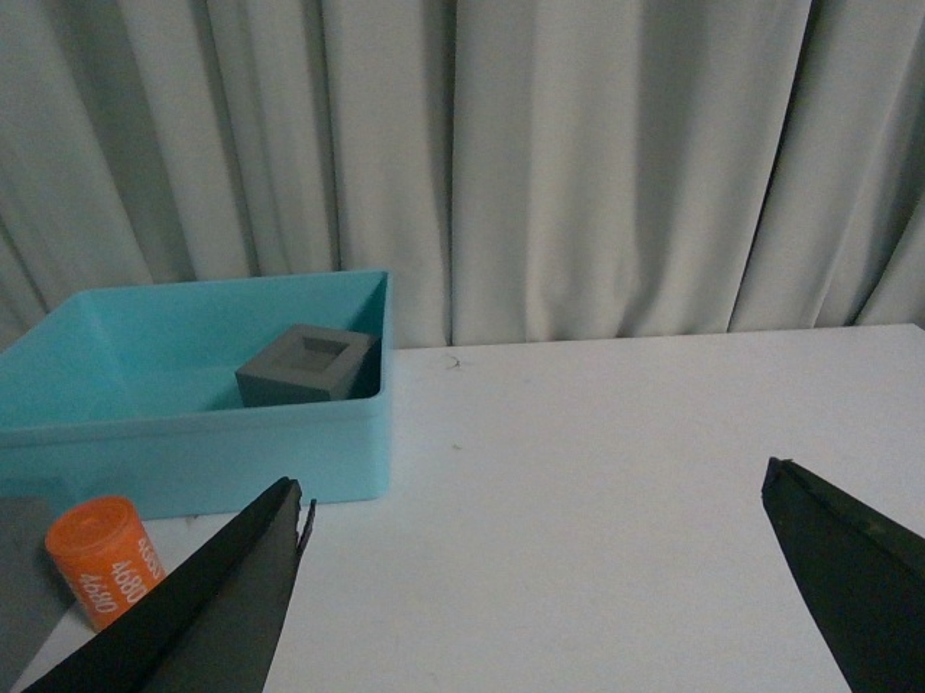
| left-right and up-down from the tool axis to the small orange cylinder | Left: 216 millimetres, down: 185 millimetres |
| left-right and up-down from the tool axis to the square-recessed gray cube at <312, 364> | Left: 139 millimetres, down: 186 millimetres |
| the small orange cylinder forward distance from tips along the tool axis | 149 millimetres |
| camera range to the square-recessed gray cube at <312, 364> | 495 millimetres |
